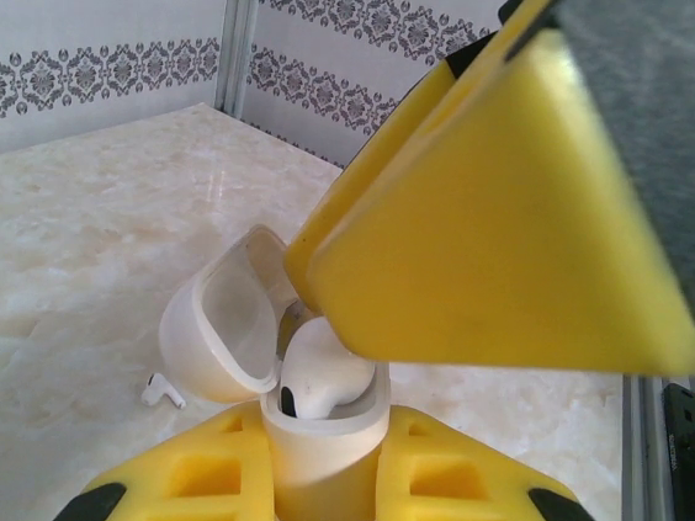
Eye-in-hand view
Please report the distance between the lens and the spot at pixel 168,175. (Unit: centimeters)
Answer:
It's roughly 59.4 centimeters from the lens.
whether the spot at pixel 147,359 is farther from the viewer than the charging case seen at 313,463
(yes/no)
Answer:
yes
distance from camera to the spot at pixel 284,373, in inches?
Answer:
It's roughly 3.1 inches from the lens.
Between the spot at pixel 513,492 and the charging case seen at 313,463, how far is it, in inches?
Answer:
Around 1.1 inches.
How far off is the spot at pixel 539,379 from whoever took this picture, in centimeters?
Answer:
Maybe 47.4 centimeters.
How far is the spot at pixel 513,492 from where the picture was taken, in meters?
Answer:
Approximately 0.063 meters.
